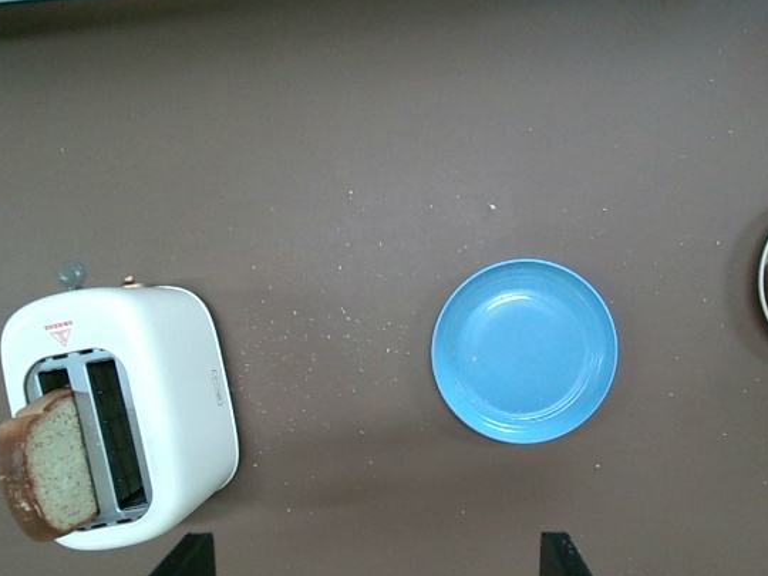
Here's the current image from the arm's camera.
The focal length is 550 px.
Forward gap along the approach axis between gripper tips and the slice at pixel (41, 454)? around 24.1cm
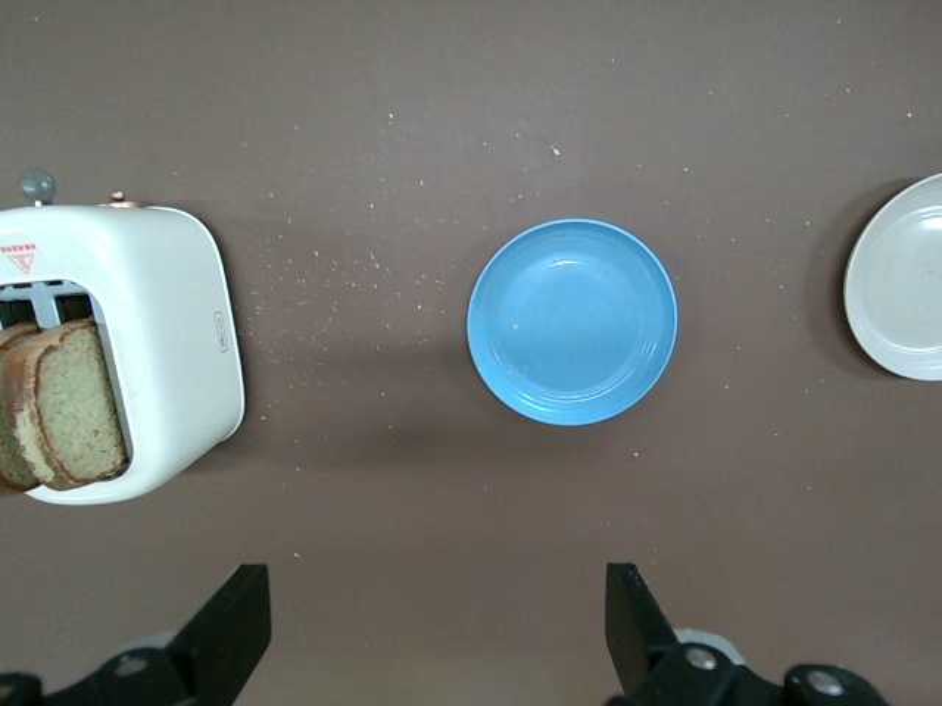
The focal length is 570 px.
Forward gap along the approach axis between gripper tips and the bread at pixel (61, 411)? around 20.6cm
